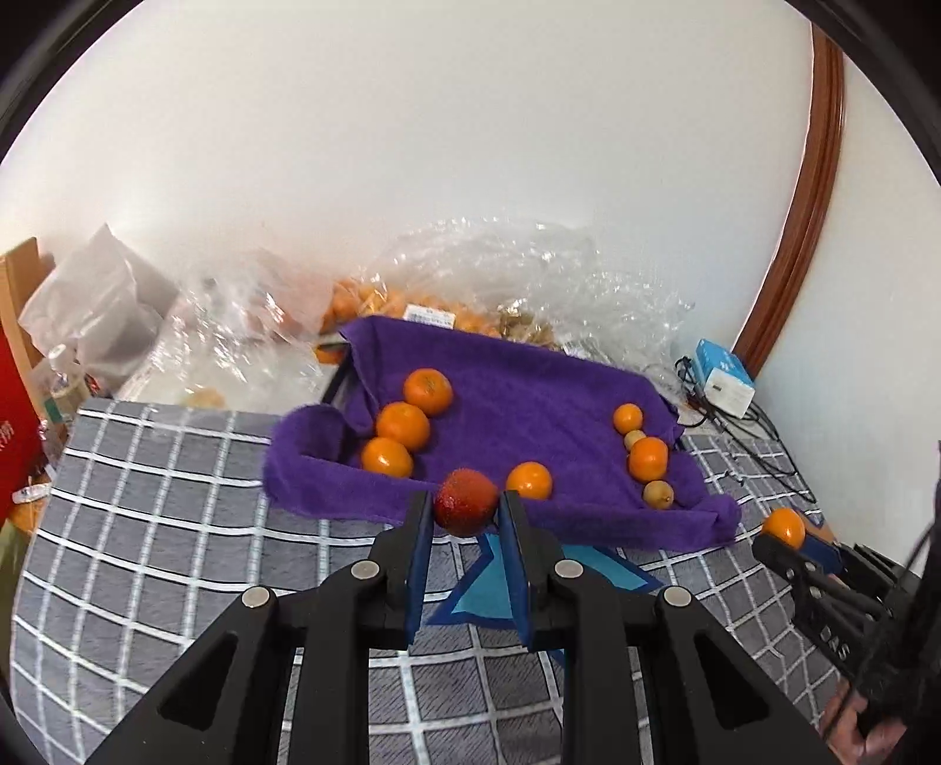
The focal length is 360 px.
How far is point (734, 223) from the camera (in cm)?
43.0
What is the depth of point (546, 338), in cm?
40.2
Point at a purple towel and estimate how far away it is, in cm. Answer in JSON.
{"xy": [524, 402], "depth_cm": 34.8}
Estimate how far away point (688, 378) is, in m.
0.504
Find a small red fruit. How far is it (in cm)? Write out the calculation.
Pixel: (465, 503)
Edge pixels: (450, 533), (481, 474)
Size in pixels = √((481 - 450)² + (533 - 474)²) = 67 px
Real size ≈ 2.2 cm
Distance from the camera = focal length × real size / size in pixels = 360 × 2.2 / 67 = 11.8 cm
